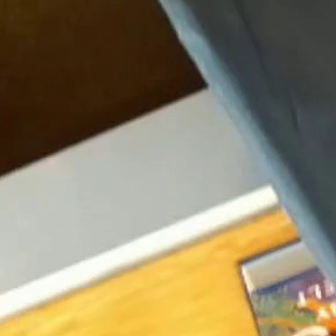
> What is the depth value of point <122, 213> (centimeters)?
65.6 centimeters
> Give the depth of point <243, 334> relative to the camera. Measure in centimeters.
72.8 centimeters
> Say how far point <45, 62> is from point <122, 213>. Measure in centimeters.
77.9 centimeters
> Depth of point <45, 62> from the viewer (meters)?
1.389 meters
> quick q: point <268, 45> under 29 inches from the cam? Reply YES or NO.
YES
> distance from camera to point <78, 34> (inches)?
54.2 inches
